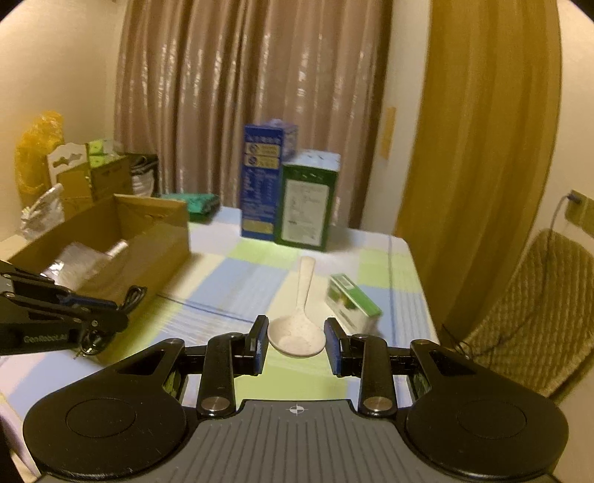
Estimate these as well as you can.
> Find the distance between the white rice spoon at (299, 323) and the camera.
15.5 centimetres.
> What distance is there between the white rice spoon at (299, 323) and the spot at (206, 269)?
45.1 centimetres.
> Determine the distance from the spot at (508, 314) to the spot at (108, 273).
101.0 centimetres.
